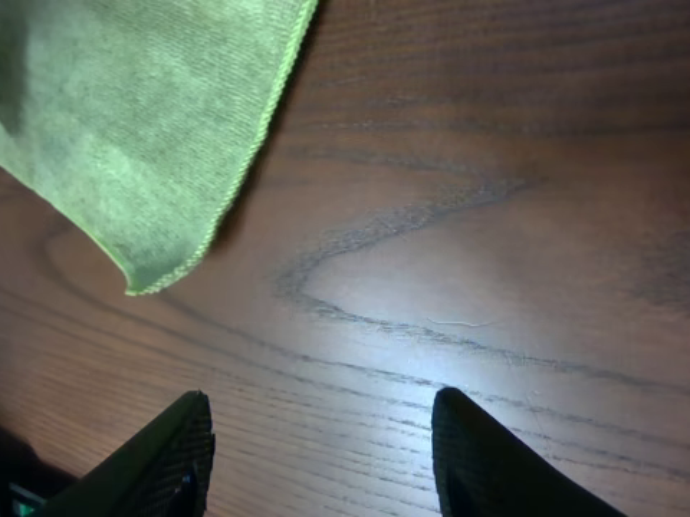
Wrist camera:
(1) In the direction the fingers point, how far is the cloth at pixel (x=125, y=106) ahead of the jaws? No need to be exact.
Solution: Around 17 cm
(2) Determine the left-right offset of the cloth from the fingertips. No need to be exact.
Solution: Left: 10 cm
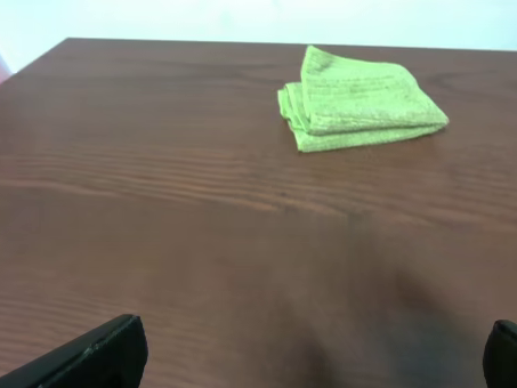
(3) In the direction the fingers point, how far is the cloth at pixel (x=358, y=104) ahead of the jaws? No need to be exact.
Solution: Around 32 cm
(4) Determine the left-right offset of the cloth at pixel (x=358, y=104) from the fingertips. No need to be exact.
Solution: Right: 5 cm
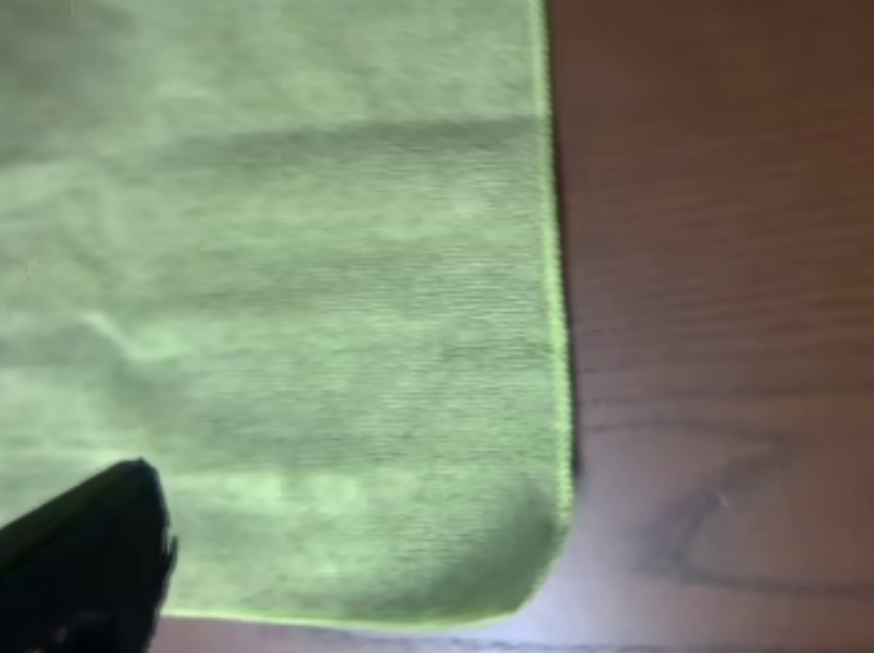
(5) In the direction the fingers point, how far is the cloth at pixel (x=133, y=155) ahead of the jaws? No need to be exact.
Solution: Around 19 cm
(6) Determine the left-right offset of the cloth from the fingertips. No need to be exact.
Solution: Left: 13 cm
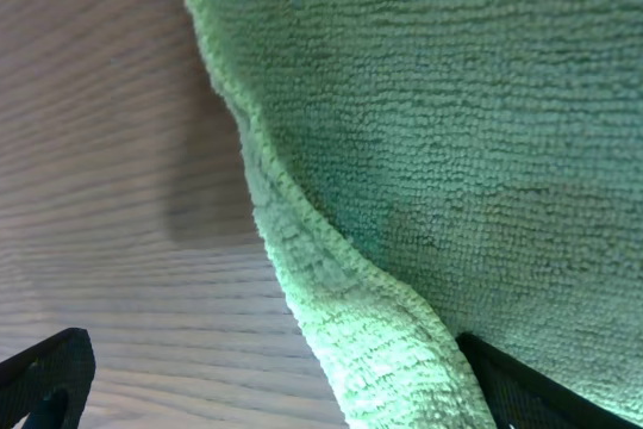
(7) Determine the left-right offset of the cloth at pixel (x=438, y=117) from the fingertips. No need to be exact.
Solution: Right: 3 cm
